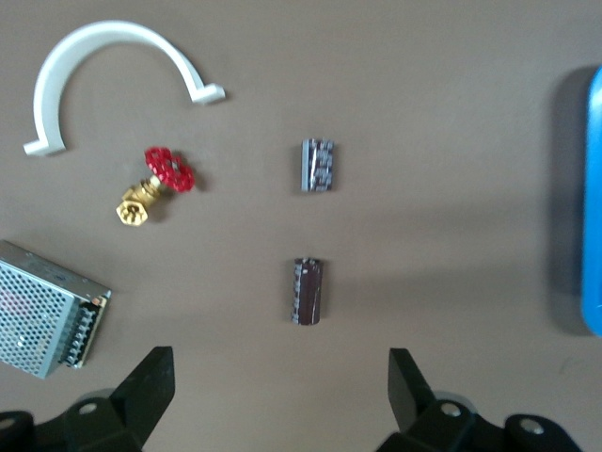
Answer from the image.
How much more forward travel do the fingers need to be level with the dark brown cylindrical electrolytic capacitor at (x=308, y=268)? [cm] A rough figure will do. 19
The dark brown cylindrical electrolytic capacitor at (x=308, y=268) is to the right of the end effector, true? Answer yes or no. Yes.
